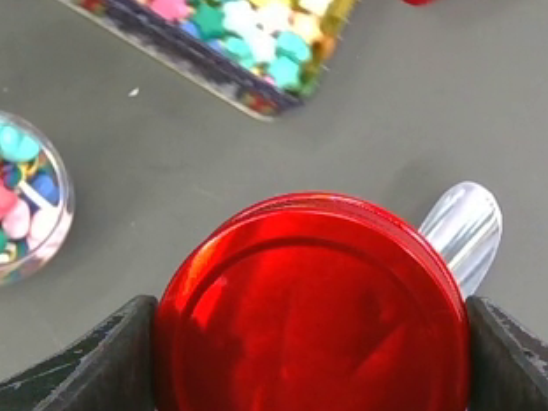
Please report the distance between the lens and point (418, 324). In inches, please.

Depth: 5.0 inches.

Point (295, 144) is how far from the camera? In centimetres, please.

It's 45.6 centimetres away.

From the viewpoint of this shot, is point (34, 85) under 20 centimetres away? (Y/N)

N

